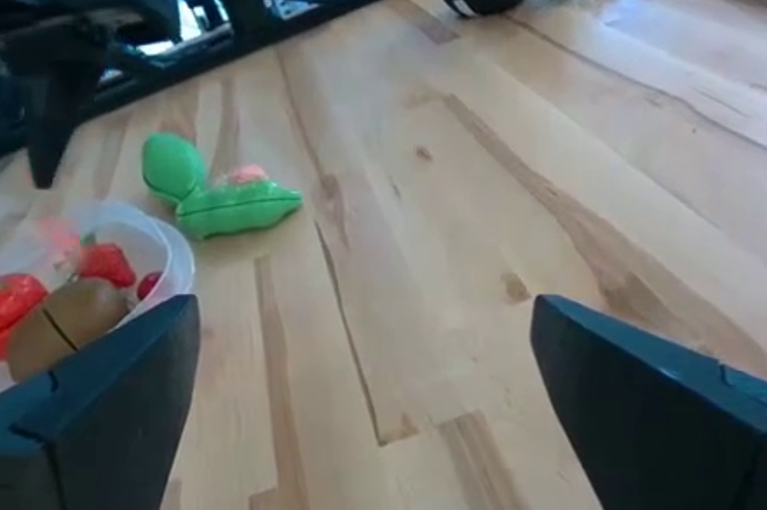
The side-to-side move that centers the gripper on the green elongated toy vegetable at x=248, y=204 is 2.5 inches to the left.
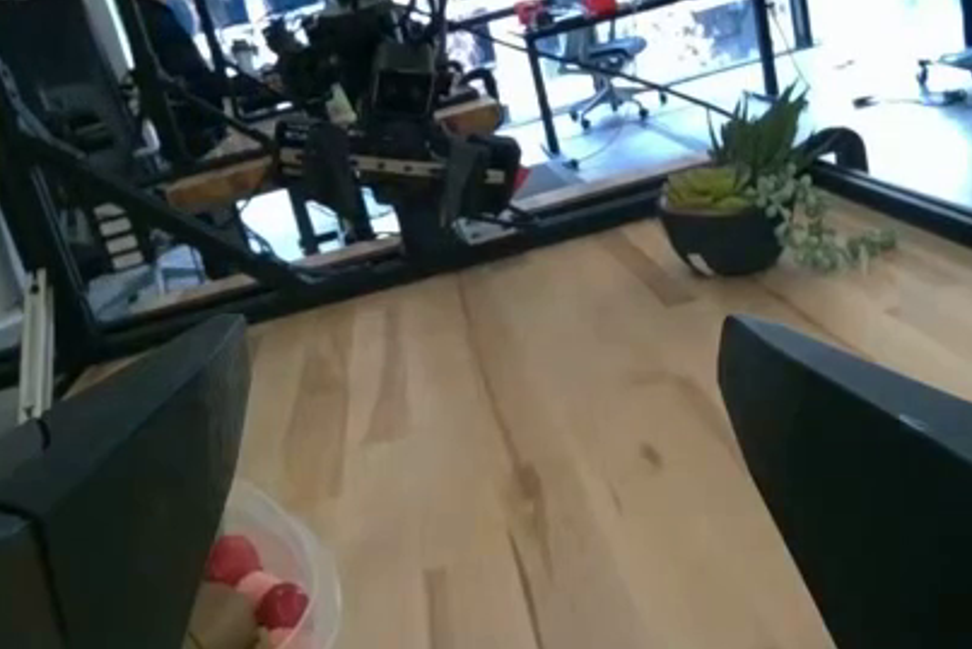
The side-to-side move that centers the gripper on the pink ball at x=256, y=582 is 3.5 inches to the left.
